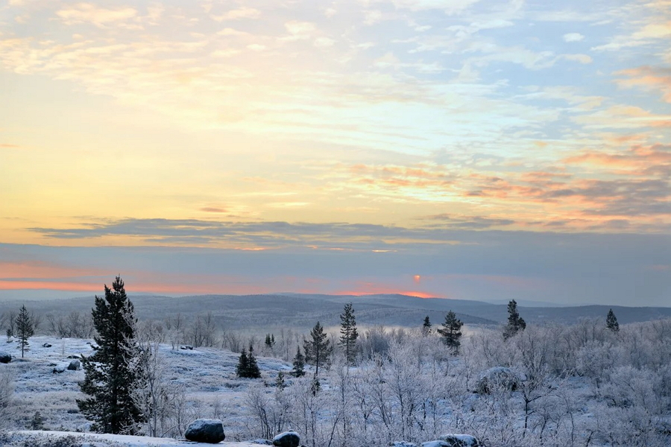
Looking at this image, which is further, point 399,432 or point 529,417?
point 529,417

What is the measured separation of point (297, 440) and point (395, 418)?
30810 mm

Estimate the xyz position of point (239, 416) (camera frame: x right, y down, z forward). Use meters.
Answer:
(-11.88, 23.90, 64.62)

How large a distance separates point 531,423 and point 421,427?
19804 mm

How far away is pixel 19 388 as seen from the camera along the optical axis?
7506 cm

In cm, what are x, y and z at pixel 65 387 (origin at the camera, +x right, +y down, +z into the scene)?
(-4032, 2441, 7775)

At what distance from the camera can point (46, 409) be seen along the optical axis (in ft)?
191

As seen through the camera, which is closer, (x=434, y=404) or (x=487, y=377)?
(x=434, y=404)

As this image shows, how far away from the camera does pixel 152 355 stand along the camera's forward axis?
128 ft

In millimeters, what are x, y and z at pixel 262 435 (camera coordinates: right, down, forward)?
(-7539, 21774, 53500)

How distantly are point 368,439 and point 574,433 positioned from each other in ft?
99.4

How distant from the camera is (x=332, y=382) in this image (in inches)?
3046

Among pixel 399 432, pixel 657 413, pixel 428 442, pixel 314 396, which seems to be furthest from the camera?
pixel 657 413

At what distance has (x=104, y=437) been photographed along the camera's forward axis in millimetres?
24656

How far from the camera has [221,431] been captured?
2708 centimetres

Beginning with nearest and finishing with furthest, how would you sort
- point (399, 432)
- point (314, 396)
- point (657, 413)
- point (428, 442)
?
point (428, 442) → point (399, 432) → point (314, 396) → point (657, 413)

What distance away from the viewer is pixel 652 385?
7494cm

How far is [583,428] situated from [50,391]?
7111 centimetres

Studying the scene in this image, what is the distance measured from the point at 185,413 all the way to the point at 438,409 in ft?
113

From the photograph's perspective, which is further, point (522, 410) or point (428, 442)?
point (522, 410)

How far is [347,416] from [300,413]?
15.0 ft

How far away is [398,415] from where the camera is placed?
60.1 metres

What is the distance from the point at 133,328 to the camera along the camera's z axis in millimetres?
39906
